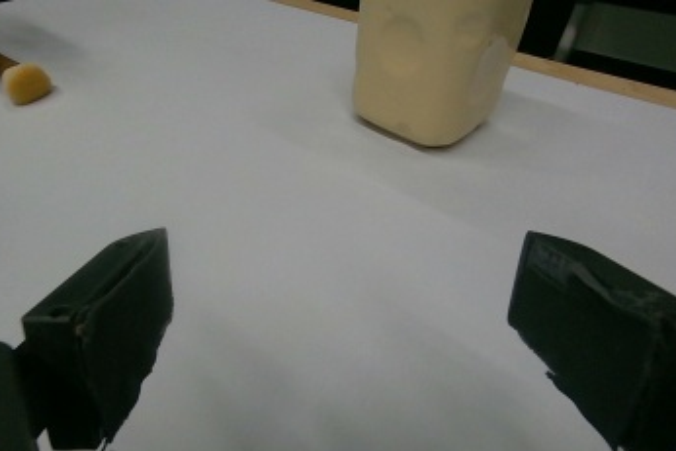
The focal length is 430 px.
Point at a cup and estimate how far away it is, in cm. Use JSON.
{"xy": [438, 63], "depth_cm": 23.5}
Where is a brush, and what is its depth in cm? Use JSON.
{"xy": [6, 69], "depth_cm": 32.8}
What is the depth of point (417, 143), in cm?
28.4
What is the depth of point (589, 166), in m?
0.267
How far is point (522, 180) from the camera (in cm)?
25.5
